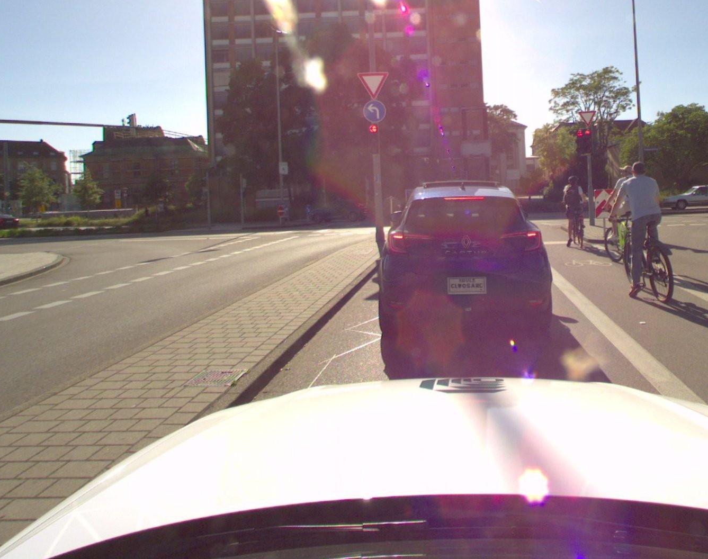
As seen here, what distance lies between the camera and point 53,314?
8233 millimetres

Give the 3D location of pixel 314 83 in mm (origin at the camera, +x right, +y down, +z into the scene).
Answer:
(-3771, -18842, 49433)

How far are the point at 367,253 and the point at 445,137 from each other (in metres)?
69.3

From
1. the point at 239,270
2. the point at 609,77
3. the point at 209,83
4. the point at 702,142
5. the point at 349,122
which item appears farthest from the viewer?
the point at 209,83

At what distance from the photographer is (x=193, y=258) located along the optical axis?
1490 cm

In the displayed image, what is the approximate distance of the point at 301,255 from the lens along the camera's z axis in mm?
12843

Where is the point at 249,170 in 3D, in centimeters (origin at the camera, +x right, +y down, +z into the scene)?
(-927, -989, 4864)

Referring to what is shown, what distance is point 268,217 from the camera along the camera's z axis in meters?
47.9

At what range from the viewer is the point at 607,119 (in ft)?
200

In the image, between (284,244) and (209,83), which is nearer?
(284,244)

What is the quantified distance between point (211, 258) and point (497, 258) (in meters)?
10.7

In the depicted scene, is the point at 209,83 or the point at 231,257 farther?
the point at 209,83

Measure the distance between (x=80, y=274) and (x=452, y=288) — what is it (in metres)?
10.8

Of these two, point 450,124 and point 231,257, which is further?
point 450,124

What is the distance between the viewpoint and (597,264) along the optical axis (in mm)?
9027

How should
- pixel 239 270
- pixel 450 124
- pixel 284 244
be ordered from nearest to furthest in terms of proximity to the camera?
pixel 239 270
pixel 284 244
pixel 450 124

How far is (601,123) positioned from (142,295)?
6359cm

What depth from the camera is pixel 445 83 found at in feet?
245

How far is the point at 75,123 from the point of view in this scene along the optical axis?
25.9 meters

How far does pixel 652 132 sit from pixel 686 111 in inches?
134

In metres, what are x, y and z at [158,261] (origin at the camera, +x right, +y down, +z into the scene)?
(-4.88, -0.57, 14.67)

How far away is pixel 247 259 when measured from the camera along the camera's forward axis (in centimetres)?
1313

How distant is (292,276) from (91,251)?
46.4 feet
